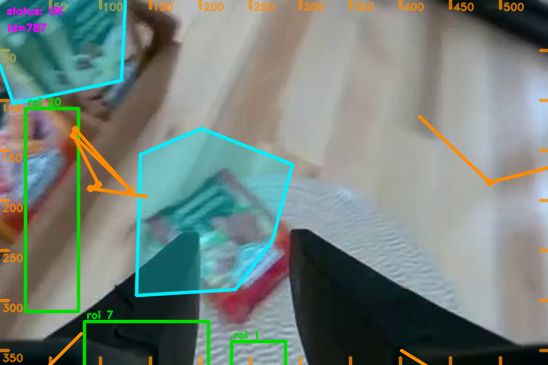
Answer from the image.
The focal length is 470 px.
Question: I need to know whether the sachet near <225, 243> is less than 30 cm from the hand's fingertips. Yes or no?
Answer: Yes

